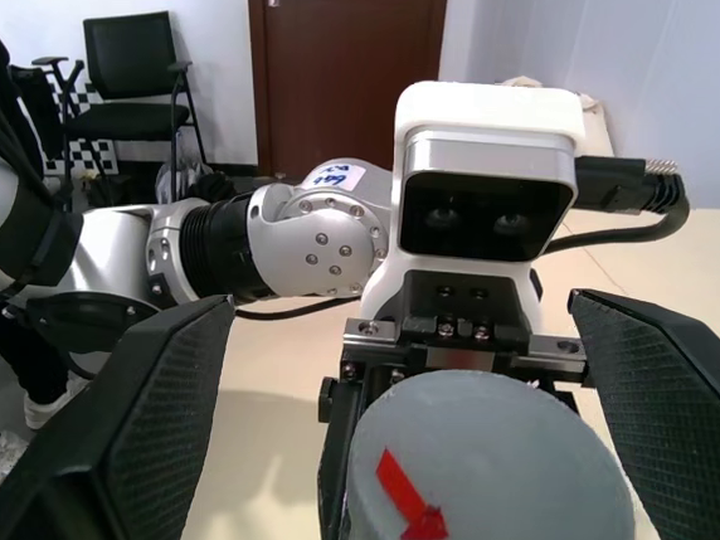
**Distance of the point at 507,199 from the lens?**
0.124 m

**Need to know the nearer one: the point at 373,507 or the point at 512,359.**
the point at 373,507

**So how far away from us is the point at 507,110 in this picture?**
0.121 m

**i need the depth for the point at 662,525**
0.080 m

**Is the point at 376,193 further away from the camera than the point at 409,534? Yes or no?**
yes

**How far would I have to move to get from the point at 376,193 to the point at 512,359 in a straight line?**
0.119 m

